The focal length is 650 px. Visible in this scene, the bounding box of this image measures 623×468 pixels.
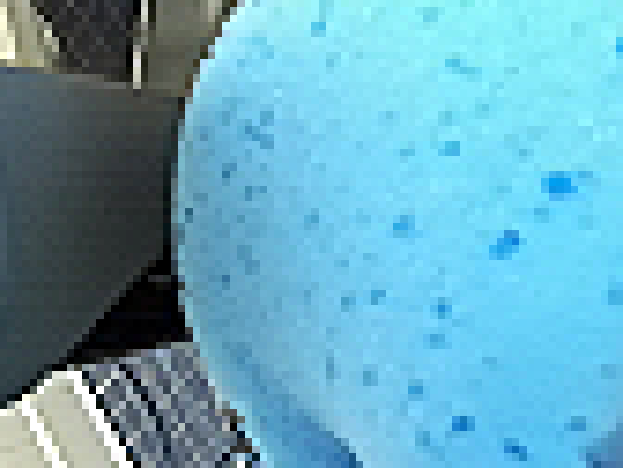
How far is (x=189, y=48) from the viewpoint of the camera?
23.71 inches

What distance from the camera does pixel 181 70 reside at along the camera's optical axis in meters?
0.604

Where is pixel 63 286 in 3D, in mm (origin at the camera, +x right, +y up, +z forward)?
(-55, -11, 146)

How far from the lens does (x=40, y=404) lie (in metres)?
1.158

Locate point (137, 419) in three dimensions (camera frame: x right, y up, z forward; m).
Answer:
(-0.268, -0.287, 1.022)

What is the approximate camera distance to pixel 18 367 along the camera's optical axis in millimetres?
143

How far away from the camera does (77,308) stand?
0.154 metres

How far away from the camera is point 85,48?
1100 mm

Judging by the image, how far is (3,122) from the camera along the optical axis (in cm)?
13.1

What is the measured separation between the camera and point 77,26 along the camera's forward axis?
1.109 m

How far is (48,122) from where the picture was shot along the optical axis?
142 millimetres
